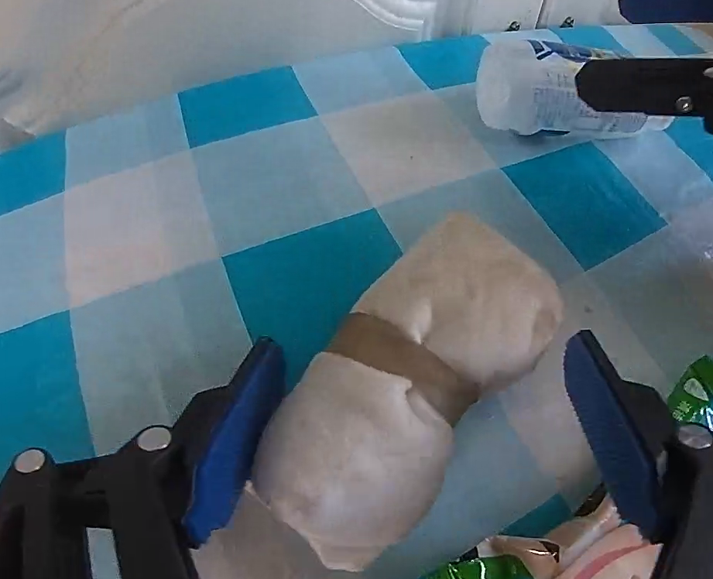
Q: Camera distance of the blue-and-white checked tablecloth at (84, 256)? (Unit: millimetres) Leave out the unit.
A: 150
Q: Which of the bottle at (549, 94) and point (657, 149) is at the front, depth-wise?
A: bottle at (549, 94)
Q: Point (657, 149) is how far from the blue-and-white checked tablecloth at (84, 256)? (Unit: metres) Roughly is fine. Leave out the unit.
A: 0.26
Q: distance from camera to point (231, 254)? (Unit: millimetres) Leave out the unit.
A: 154
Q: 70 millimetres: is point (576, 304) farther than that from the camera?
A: Yes
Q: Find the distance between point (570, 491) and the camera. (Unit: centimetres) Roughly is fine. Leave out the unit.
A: 12
